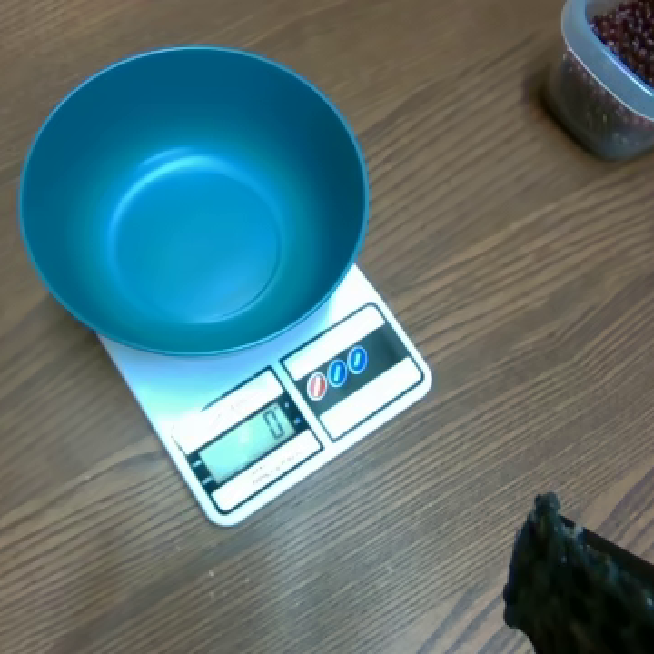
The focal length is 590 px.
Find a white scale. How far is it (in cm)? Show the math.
Position in the image: (260, 411)
Edge pixels: (159, 437), (379, 299)
Size in pixels = √((379 − 159)² + (437 − 299)²) = 260 px
Actual size ≈ 15.1 cm
Distance = focal length × actual size ÷ size in pixels = 590 × 15.1 ÷ 260 = 34.3 cm
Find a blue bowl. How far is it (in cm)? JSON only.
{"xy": [195, 178], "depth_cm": 35.4}
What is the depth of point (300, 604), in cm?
31.7
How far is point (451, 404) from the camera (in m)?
0.353
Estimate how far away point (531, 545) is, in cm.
9.1
